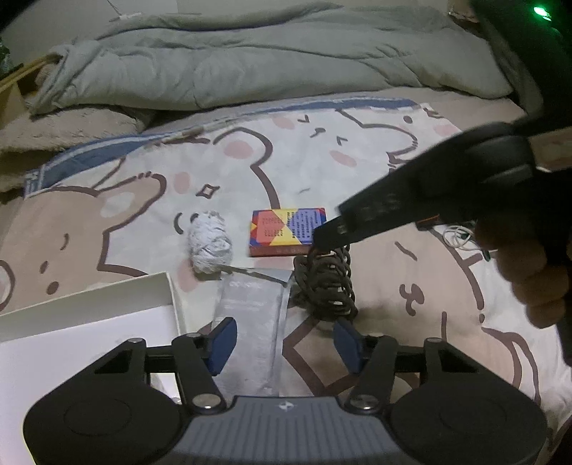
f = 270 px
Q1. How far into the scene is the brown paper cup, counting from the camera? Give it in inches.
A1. no brown paper cup visible

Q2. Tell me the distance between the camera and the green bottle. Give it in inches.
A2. no green bottle in view

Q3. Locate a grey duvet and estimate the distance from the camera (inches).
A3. (268, 57), 21.0 inches

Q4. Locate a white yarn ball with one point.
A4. (209, 247)

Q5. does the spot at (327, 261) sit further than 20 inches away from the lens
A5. nope

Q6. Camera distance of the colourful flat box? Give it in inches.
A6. about 11.9 inches

